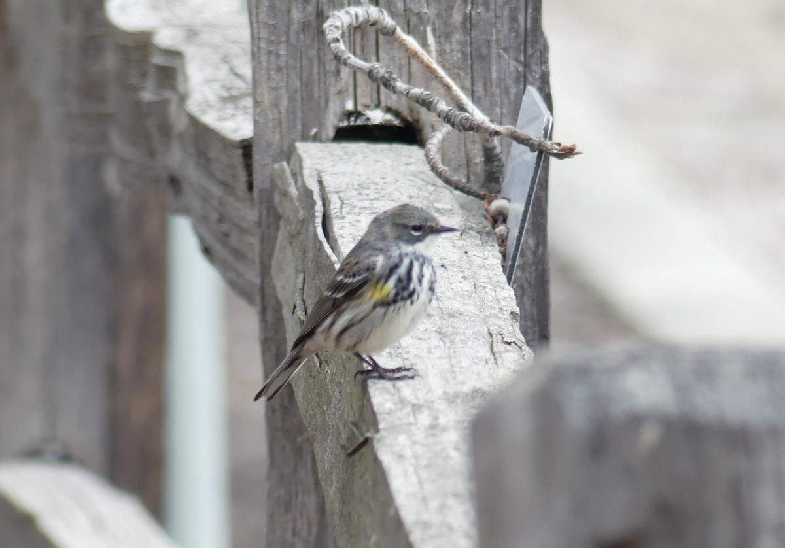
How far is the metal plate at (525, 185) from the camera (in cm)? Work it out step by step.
Endpoints: (546, 105), (505, 272)
Real size: about 8.0 cm
Apparent size = sqrt((546 - 505)^2 + (272 - 105)^2) = 172 px
Focal length: about 15880 px
Distance from the camera = focal length * real size / apparent size = 15880 * 8.0 / 172 = 738.6 cm
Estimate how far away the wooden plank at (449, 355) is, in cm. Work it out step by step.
Endpoints: (368, 142), (444, 547)
Real size: about 19.0 cm
Apparent size = sqrt((444 - 368)^2 + (547 - 142)^2) = 412 px
Distance from the camera = focal length * real size / apparent size = 15880 * 19.0 / 412 = 732.3 cm
